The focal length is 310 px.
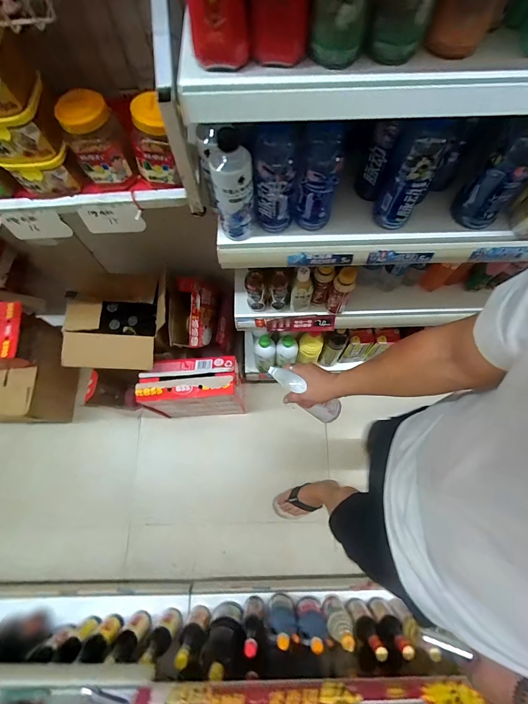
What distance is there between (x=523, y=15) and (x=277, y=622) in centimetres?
129.5

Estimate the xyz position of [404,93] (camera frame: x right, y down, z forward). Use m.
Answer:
(0.158, -0.292, 0.354)

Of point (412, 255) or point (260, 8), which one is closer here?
point (260, 8)

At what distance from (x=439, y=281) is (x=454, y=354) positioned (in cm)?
62.4

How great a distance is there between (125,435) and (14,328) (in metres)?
0.573

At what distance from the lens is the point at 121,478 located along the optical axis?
129.8cm

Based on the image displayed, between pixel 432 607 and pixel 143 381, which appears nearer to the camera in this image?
pixel 432 607

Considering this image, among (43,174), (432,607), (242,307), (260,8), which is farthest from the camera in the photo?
(242,307)

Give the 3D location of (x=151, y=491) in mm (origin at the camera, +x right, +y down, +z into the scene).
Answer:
(-461, 573, 1283)

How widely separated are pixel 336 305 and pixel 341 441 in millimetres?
674

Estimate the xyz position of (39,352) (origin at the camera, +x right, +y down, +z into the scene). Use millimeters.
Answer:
(-861, 3, 1204)

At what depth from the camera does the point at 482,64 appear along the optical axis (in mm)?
347

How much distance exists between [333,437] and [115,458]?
0.917m

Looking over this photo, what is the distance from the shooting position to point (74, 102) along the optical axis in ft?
1.473

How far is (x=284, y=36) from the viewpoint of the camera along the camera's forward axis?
33.8cm

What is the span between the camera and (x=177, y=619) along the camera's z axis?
0.976m

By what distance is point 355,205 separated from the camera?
633 mm

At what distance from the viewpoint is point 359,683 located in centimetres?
65.4

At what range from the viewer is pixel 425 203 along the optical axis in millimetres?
669

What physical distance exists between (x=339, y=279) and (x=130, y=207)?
18.84 inches

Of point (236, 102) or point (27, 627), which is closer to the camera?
point (236, 102)

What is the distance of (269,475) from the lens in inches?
50.75

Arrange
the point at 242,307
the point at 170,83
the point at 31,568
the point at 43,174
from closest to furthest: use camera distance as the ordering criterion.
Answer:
the point at 170,83, the point at 43,174, the point at 242,307, the point at 31,568
